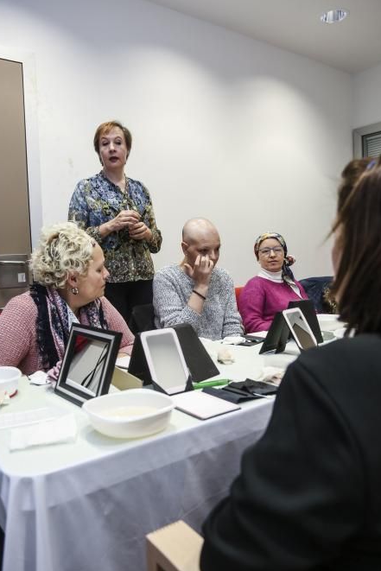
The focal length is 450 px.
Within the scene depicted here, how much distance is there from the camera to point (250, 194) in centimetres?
397

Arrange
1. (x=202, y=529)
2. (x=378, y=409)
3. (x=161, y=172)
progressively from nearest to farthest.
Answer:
1. (x=378, y=409)
2. (x=202, y=529)
3. (x=161, y=172)

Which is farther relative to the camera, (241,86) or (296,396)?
(241,86)

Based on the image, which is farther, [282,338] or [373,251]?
[282,338]

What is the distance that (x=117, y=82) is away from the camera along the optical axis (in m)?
3.11

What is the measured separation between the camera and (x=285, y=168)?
4.24 meters

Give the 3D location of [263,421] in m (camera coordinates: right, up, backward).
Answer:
(0.18, -0.34, -1.12)

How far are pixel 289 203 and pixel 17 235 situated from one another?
2.60 m

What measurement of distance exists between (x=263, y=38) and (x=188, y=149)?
1291 millimetres

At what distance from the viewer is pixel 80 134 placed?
9.71ft

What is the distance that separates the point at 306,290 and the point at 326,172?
149 cm

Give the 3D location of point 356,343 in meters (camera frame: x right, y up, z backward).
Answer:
(0.19, -0.07, -0.52)

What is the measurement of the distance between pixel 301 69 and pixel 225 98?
1076 mm

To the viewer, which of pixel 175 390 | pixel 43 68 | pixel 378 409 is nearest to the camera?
pixel 378 409

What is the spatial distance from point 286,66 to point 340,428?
4.33 m

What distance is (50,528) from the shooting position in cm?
78

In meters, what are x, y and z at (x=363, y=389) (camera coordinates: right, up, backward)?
(0.18, -0.11, -0.49)

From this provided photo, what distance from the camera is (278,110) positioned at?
4119 mm

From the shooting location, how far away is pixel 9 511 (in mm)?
765

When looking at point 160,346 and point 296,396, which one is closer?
point 296,396

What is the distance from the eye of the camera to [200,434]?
978 millimetres

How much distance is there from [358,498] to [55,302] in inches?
51.8

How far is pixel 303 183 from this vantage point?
443cm
